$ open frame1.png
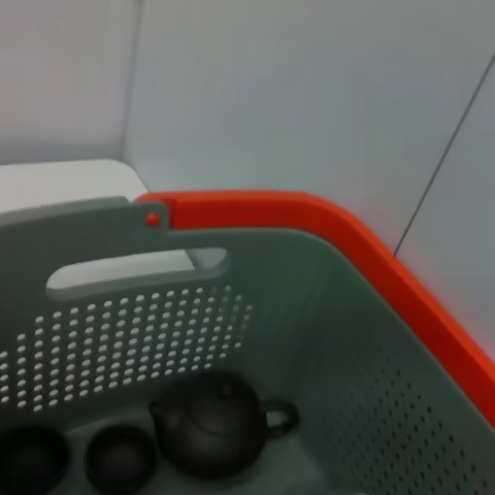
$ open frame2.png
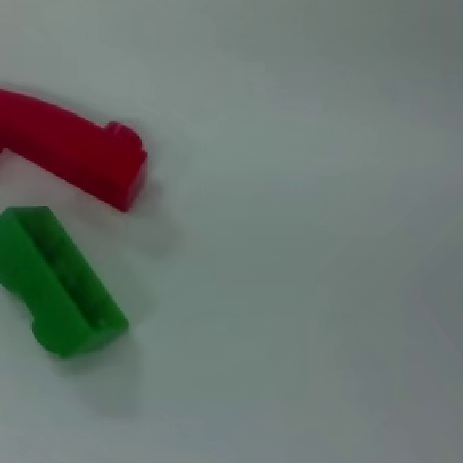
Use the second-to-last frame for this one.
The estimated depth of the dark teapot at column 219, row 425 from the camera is 16.6 in.
